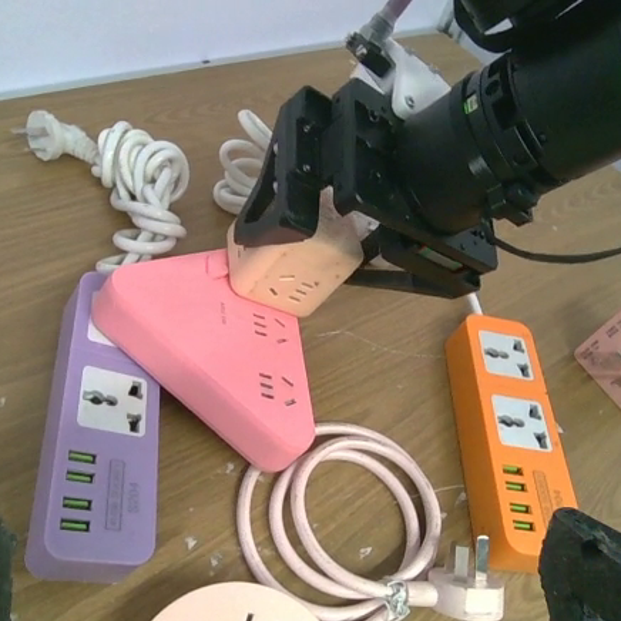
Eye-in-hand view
Is the orange power strip near x=516, y=466 wider than 0.88 inches in width?
yep
Is the white plug near x=470, y=597 located up or down from the orange power strip near x=516, y=466, as seen in the picture?
down
Tell me which way the white plug near x=470, y=597 should move sideways to be centred in the frame.
left
Should the orange power strip near x=516, y=466 be moved right or left so that it lands in the horizontal middle of the photo?
left
